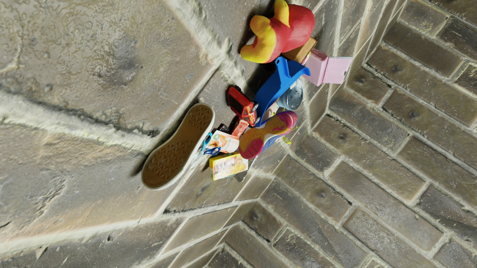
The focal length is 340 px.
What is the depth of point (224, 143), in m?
1.040
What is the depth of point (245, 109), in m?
0.948
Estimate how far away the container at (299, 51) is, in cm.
107.5
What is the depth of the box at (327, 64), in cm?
133.1
